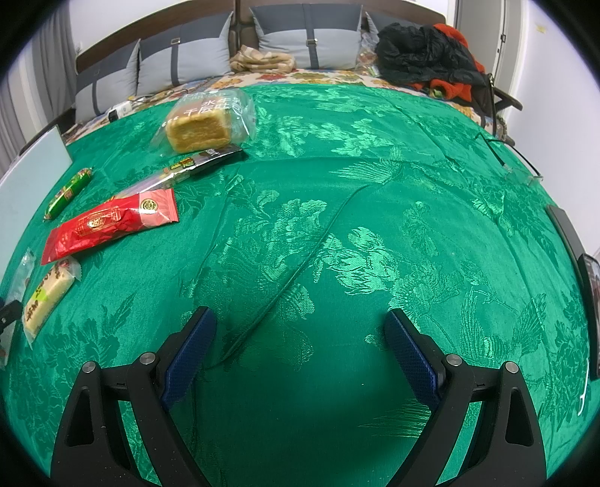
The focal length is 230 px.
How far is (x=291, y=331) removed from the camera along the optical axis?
0.366ft

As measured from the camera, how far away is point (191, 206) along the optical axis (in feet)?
0.55

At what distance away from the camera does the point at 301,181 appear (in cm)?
18.1

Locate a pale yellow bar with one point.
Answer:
(45,300)

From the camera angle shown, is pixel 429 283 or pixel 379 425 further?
pixel 429 283

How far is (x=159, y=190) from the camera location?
0.527 feet

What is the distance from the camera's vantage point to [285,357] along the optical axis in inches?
4.08

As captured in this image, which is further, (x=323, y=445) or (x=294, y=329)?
(x=294, y=329)

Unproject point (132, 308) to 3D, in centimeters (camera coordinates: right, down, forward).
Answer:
(-10.3, 3.7, 11.5)

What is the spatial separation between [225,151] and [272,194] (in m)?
0.07

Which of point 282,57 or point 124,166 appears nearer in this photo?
point 124,166

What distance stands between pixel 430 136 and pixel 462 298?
24.2cm

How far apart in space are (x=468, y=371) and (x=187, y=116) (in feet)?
0.92

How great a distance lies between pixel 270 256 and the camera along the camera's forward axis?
0.455ft

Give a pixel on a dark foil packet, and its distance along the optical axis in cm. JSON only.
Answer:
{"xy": [204, 159], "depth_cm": 18.2}

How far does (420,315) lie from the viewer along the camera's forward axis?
114mm

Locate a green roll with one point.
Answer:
(68, 193)

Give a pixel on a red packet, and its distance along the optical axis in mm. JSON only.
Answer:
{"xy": [109, 225], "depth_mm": 131}

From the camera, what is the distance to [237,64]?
83.6 cm

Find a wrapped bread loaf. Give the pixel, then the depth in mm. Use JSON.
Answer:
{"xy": [204, 126], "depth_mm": 204}

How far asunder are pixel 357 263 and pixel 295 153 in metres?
0.13

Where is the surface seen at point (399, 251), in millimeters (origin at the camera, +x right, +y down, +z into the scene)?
(65, 2, 140)
